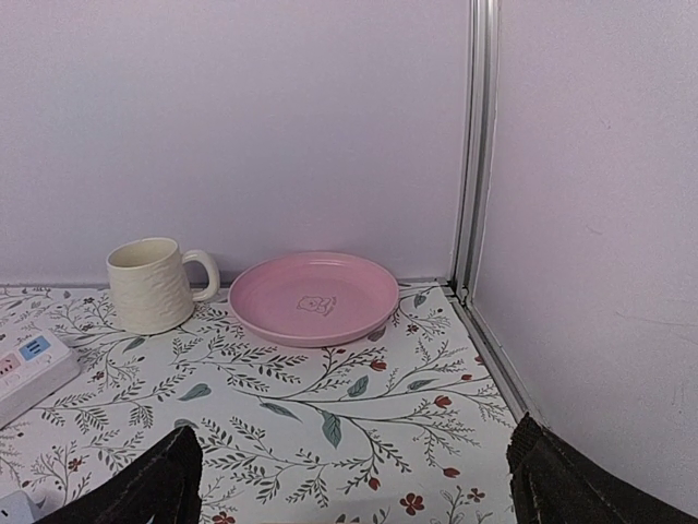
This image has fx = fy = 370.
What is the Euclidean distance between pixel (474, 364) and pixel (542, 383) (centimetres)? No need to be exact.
8 centimetres
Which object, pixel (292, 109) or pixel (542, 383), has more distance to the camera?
Pixel (292, 109)
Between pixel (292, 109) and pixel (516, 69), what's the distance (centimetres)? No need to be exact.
28 centimetres
